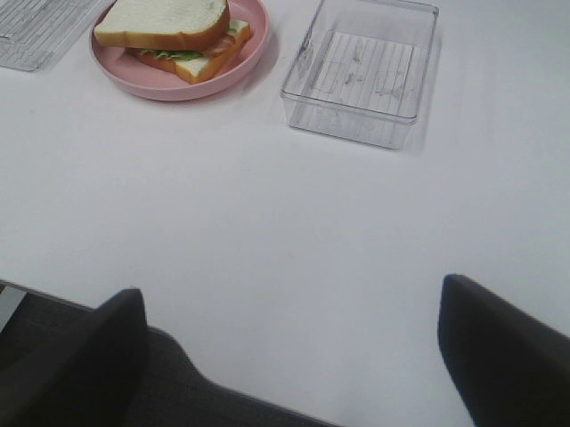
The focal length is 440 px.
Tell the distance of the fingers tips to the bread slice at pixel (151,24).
440 mm.
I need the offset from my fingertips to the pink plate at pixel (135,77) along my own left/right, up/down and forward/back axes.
Left: 159 mm / up: 18 mm / forward: 420 mm.
